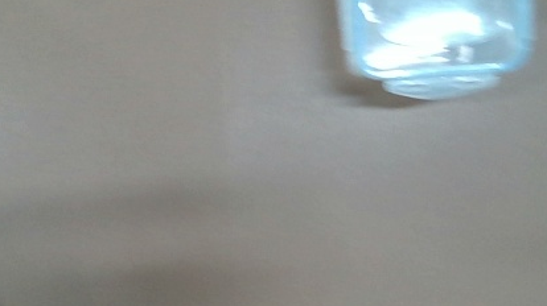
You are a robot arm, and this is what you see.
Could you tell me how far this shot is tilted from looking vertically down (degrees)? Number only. 2
